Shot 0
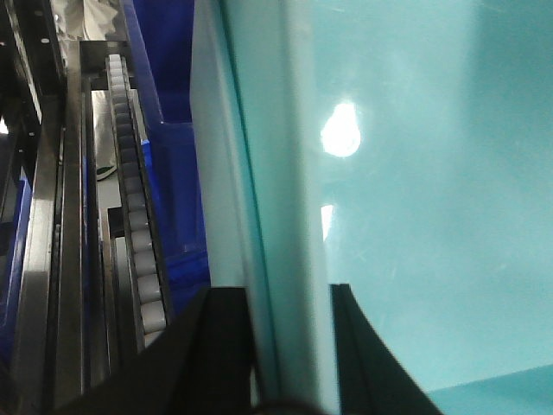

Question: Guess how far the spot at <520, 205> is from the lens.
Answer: about 0.22 meters

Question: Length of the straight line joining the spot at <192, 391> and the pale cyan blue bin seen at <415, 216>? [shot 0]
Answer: about 0.15 meters

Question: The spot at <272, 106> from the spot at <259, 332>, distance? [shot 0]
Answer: about 0.05 meters

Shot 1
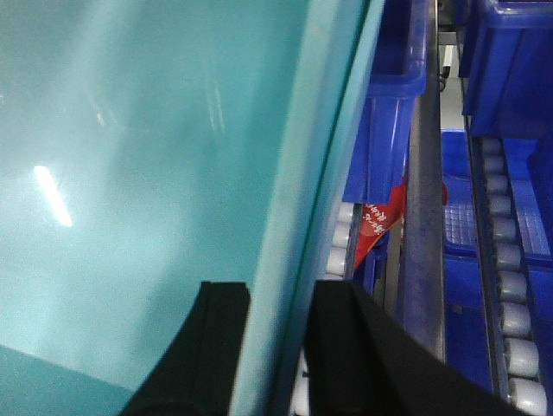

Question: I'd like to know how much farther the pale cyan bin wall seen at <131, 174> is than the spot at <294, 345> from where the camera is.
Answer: about 0.12 meters

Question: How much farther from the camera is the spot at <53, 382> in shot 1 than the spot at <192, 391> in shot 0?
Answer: 0.14 meters

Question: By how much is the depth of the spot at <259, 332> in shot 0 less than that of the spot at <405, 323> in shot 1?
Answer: 0.28 meters

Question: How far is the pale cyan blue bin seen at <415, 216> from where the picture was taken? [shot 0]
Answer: about 0.20 meters

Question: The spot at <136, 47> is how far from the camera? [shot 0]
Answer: about 0.56 meters

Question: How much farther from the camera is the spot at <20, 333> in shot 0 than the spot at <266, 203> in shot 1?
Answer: 0.15 meters

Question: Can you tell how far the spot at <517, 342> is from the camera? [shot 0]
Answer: about 0.22 meters

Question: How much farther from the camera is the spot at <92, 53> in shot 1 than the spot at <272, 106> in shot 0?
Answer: 0.14 meters

